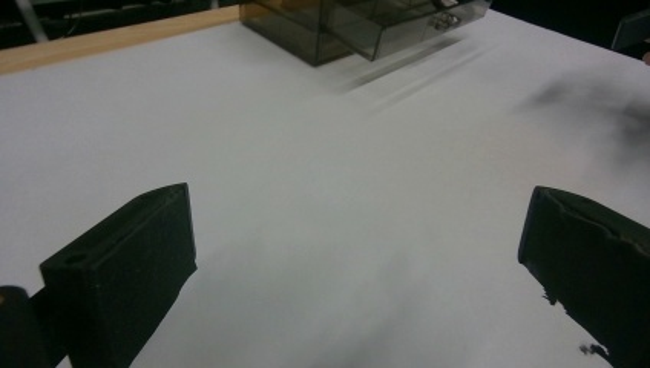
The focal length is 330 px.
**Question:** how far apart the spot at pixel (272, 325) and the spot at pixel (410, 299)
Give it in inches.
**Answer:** 2.9 in

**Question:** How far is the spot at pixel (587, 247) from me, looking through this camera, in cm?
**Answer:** 6.8 cm

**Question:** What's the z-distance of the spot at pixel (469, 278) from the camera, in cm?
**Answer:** 19.4 cm

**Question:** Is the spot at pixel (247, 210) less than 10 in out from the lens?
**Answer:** yes

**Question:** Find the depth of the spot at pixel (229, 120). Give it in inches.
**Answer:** 10.6 in

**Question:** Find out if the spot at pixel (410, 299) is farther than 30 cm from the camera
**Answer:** no

